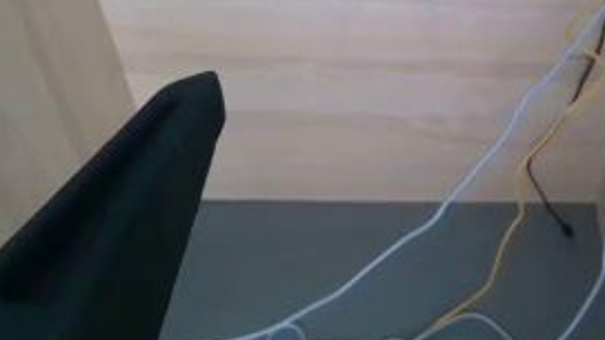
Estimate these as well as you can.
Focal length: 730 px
Camera-to-spot at (534, 203) range?
Answer:
approximately 117.9 centimeters
Estimate the camera's range to the spot at (474, 250).
Answer:
approximately 114.7 centimeters
How far into the scene is the spot at (401, 85), counting from the camera?
Answer:
approximately 103.2 centimeters
distance from camera to the spot at (463, 127)?
Answer:
approximately 108.0 centimeters
Work out how far the spot at (437, 270) is from the camera's viewpoint.
Answer:
approximately 113.6 centimeters
From the spot at (303, 165), how far is the spot at (534, 203)?
Answer:
approximately 37.6 centimeters
How far is the spot at (401, 85) away from the spot at (563, 338)?
Answer:
approximately 43.5 centimeters
